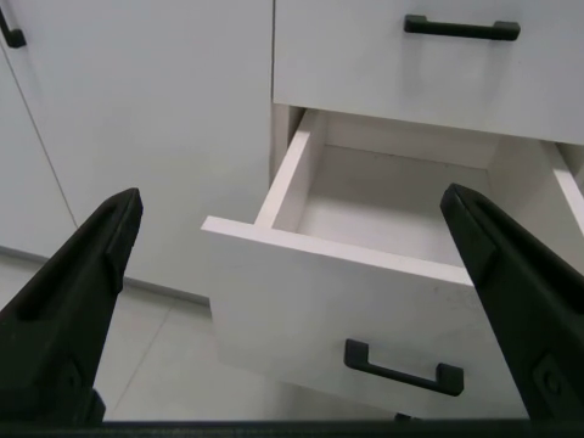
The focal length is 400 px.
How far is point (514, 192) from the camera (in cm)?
54.8
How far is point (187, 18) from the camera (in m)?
0.440
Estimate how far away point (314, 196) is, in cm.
60.9
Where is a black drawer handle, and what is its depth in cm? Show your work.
Position in the image: (504, 31)
Edges: (404, 23), (519, 32)
Size in the image = sqrt((519 - 404)^2 + (32 - 23)^2) = 115 px
Physical size: about 10.2 cm
Distance from the camera = focal length * physical size / size in the image = 400 * 10.2 / 115 = 35.5 cm
